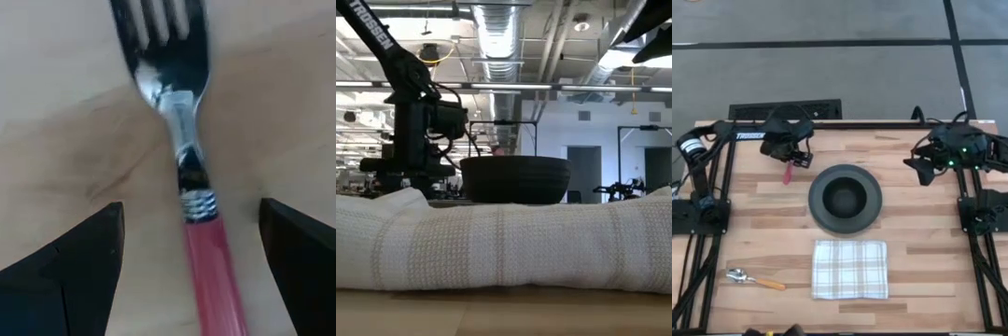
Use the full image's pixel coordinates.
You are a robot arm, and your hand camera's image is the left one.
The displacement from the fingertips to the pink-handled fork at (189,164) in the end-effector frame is 0.00 metres to the left, 0.02 metres up and 0.00 metres forward.
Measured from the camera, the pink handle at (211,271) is 0.11 metres away.
